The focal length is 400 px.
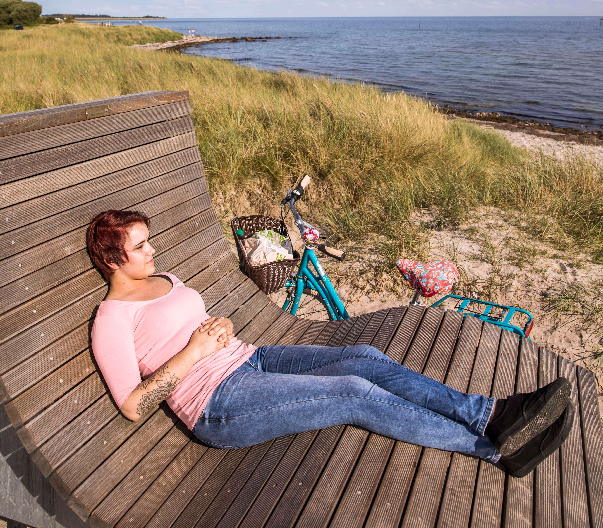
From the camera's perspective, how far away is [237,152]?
16.5 ft

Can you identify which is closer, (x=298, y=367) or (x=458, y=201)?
(x=298, y=367)

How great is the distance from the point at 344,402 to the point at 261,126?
4.55m

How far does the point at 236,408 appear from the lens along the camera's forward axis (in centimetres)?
175

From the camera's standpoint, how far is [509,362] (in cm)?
220

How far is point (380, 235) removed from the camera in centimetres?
446

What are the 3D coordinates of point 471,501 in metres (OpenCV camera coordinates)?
(0.64, 0.90, 1.51)

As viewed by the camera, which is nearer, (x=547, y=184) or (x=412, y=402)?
(x=412, y=402)

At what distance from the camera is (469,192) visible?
4.96 m

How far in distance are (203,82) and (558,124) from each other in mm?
11847

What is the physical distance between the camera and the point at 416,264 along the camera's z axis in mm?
2559

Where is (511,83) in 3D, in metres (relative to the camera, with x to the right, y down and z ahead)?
(10.40, -8.94, 19.80)

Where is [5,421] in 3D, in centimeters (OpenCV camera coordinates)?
(-155, 82, 209)

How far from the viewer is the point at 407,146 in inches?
217

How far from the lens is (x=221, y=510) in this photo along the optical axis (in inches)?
61.8

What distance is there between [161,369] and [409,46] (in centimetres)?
4651

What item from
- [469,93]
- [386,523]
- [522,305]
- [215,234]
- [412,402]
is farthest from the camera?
[469,93]

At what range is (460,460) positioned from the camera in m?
1.66

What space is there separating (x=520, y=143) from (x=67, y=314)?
11915 mm

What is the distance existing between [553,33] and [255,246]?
83.1m

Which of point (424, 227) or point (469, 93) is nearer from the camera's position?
point (424, 227)

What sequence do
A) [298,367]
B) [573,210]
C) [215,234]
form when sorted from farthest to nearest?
[573,210] → [215,234] → [298,367]

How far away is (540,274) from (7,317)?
411 cm
